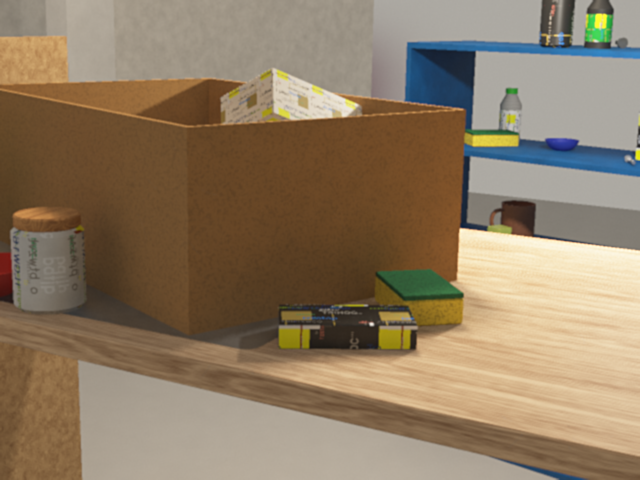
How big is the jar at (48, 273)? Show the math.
True size ≈ 12.2 cm
Endpoints: (45, 207), (51, 314)
Size in pixels = √((51 − 45)² + (314 − 207)²) = 107 px
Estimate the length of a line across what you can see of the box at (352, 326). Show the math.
True size ≈ 14.0 cm
Endpoints: (279, 326), (416, 327)
Size in pixels = √((416 − 279)² + (327 − 326)²) = 137 px
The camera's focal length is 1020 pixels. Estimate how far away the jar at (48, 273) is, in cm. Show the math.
Distance from the camera = focal length × true size ÷ size in pixels = 1020 × 12.2 ÷ 107 = 116.3 cm
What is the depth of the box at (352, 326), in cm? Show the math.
Distance from the camera = focal length × true size ÷ size in pixels = 1020 × 14.0 ÷ 137 = 104.2 cm
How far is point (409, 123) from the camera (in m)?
1.21
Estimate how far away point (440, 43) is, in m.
2.33
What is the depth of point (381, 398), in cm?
91.3
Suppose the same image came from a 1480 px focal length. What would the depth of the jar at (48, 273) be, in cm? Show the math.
Distance from the camera = focal length × true size ÷ size in pixels = 1480 × 12.2 ÷ 107 = 168.7 cm
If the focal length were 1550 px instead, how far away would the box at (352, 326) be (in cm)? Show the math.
Distance from the camera = focal length × true size ÷ size in pixels = 1550 × 14.0 ÷ 137 = 158.4 cm
